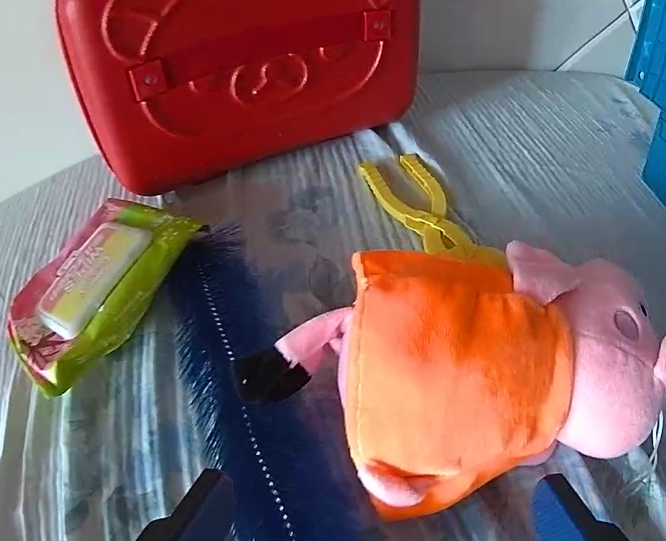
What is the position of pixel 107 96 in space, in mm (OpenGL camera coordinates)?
(-165, 134, -272)

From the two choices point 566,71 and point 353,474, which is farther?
point 566,71

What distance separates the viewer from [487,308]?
169 mm

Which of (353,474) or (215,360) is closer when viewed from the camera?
(353,474)

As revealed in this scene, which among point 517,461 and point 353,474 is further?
point 353,474

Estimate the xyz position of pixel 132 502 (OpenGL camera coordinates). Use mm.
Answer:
(-115, -120, -198)

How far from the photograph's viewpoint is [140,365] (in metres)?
0.258

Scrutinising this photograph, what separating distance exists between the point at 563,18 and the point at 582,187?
0.364m

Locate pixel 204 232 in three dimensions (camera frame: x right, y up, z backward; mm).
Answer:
(-101, 32, -335)

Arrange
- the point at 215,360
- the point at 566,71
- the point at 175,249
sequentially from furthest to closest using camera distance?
the point at 566,71, the point at 175,249, the point at 215,360

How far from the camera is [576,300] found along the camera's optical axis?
0.183 m

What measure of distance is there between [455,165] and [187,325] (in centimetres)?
26.2

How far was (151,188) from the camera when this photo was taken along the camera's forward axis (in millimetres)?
342

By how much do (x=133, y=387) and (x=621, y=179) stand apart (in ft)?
1.530

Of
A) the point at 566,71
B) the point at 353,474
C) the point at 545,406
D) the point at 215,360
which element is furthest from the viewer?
the point at 566,71

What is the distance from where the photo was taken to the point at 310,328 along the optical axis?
19.6 centimetres

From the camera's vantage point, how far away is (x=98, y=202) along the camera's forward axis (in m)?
0.394

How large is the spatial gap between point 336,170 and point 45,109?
1.162ft

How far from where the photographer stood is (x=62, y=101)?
407 millimetres

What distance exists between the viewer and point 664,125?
0.942 ft

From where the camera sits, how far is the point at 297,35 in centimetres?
30.4

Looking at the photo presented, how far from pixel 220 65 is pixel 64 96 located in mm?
253

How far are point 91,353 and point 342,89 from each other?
279 millimetres
